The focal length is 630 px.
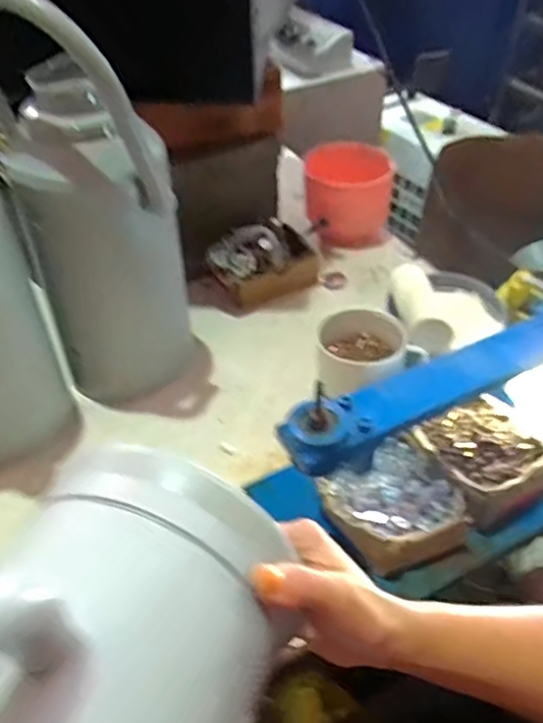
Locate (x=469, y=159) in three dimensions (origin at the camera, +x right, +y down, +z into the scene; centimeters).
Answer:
(53.7, -54.6, 172.2)

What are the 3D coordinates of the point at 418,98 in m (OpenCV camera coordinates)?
(0.484, -0.860, 2.105)

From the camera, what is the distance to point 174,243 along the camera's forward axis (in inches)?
28.58

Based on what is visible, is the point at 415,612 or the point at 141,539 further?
the point at 415,612

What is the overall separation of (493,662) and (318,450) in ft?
0.62

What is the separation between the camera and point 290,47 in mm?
1461

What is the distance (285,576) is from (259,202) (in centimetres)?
74.5

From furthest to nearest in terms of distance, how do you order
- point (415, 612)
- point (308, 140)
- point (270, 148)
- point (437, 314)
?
point (308, 140) → point (270, 148) → point (437, 314) → point (415, 612)

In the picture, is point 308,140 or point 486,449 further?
point 308,140

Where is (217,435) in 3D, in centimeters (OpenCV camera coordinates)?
(-6.4, 8.9, 75.7)

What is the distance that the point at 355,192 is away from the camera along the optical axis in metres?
1.03

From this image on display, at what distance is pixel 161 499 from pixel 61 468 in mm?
456

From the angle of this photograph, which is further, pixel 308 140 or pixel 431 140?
pixel 431 140

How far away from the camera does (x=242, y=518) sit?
32.2 centimetres

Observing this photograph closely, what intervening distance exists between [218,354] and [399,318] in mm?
251

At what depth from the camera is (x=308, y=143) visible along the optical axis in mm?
1652

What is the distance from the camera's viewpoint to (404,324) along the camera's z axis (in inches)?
30.63

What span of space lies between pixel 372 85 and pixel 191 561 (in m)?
1.37

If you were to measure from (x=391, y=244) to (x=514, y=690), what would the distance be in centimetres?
81.1

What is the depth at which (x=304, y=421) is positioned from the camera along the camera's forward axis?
49.7cm

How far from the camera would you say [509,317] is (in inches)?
33.33

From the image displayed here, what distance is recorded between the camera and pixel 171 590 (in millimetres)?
287

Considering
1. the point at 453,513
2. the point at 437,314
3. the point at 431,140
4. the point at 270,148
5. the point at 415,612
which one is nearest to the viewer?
the point at 415,612
